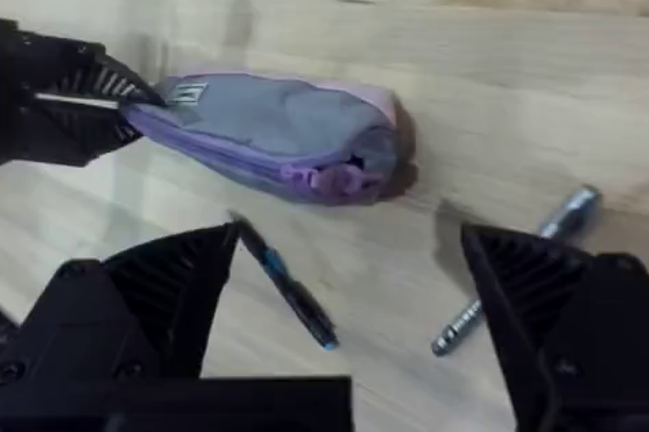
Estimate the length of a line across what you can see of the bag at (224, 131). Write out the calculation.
True size ~ 18.6 cm
Edge pixels: (131, 122), (397, 149)
Size in pixels = sqrt((397 - 131)**2 + (149 - 122)**2) = 267 px
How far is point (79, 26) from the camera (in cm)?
56.6
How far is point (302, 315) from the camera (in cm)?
38.4
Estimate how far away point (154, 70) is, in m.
0.493
